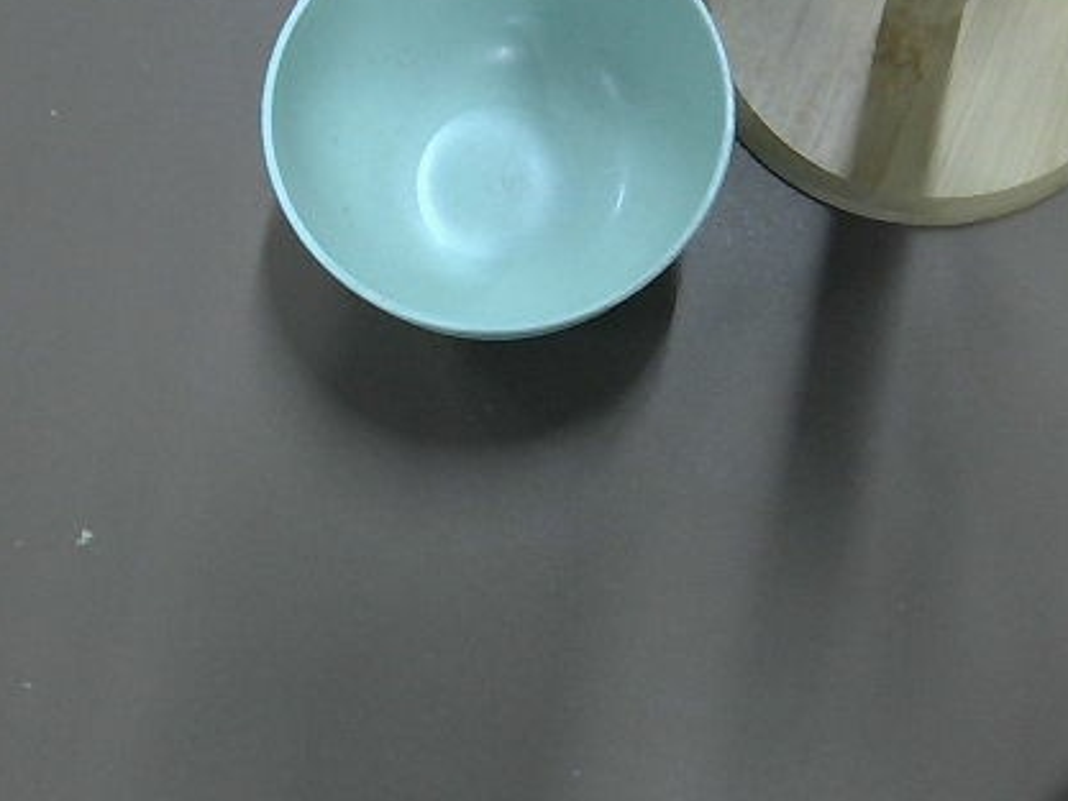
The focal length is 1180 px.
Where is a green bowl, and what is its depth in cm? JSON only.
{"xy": [498, 98], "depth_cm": 38.3}
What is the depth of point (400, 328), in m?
0.383
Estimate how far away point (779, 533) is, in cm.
36.3
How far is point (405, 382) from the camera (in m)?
0.379
